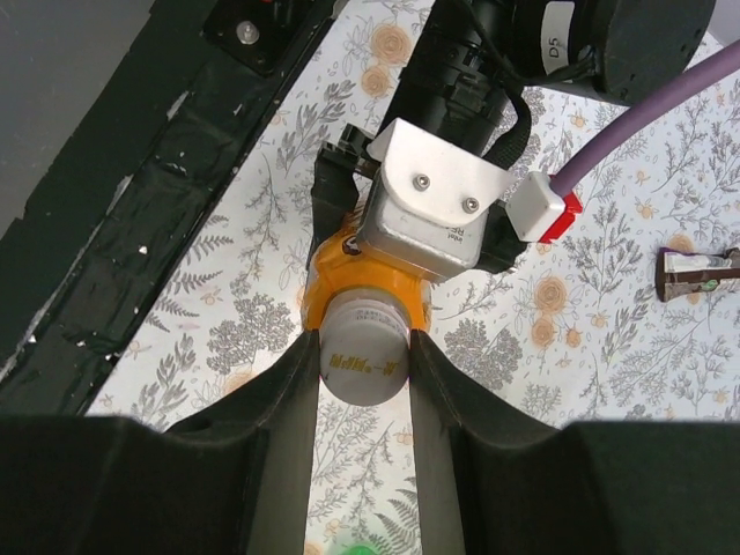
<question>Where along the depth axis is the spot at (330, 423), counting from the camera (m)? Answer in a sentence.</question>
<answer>The depth is 0.430 m.</answer>
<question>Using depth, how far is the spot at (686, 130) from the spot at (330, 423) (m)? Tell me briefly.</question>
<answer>About 0.525 m apart.</answer>
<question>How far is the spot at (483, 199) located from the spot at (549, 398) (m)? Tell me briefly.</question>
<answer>Around 0.391 m.</answer>
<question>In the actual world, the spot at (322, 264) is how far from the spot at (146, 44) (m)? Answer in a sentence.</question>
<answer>I'd say 0.332 m.</answer>
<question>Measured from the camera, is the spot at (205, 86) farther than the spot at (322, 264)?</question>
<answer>yep</answer>
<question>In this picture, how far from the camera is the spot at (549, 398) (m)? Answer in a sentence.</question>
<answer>The camera is 0.489 m from the spot at (549, 398).</answer>
